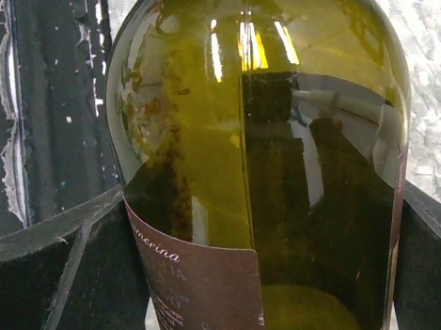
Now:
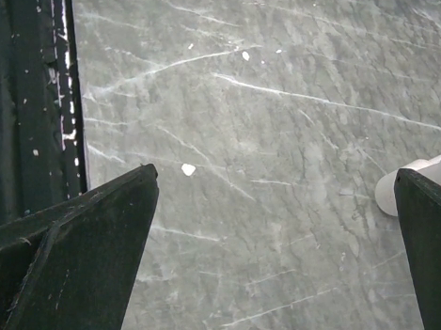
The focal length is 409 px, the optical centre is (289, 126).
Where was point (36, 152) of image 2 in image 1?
[69, 119]
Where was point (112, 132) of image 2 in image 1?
hidden
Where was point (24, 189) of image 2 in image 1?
[59, 159]
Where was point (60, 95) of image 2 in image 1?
[92, 54]
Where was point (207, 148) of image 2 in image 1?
hidden
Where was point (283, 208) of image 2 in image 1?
hidden
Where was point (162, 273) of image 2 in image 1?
hidden
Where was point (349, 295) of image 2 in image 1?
hidden
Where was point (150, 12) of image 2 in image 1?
out of view
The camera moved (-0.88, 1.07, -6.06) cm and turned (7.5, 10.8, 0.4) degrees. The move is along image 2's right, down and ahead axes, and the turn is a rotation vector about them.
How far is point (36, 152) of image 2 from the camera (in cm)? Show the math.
Same point in image 1: (69, 119)
Lens distortion: small
With the camera's turn undone = (69, 119) rotated by (-7.5, -10.8, -0.4) degrees = (-45, 178)
Disparity in x = -45 − 36 = -81 px
Pixels from centre = -45 − 289 = -334 px
Depth = (focal length × move right − pixels from centre × move ahead) ÷ disparity = (409 × (-0.88) − (-334) × (-6.06)) ÷ (-81) = (-359.92 − 2024.04) ÷ (-81) = -2383.96 ÷ (-81) = 29.4 cm
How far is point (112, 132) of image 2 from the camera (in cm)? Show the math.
Same point in image 1: hidden, so can't triangulate
Depth by eye ≈ 31.3 cm
